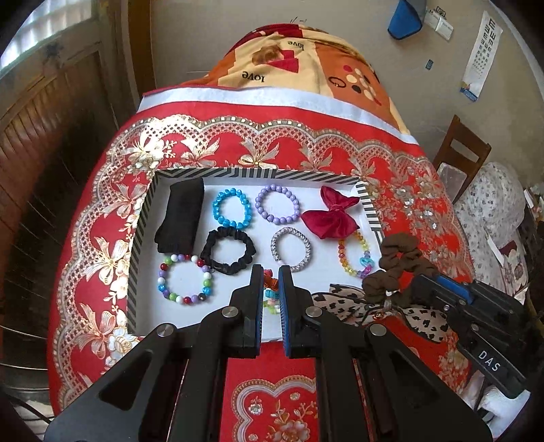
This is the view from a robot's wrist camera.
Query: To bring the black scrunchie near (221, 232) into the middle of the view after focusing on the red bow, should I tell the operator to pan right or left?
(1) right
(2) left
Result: 2
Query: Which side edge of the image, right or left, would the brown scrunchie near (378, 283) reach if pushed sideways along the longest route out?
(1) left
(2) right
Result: 1
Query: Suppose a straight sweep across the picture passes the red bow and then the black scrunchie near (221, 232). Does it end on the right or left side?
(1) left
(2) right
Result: 1
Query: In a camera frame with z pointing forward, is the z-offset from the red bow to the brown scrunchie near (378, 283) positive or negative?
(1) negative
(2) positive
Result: 1
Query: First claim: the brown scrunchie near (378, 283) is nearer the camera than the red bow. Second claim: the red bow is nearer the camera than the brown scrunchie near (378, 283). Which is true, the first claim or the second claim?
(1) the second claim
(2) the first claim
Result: 2
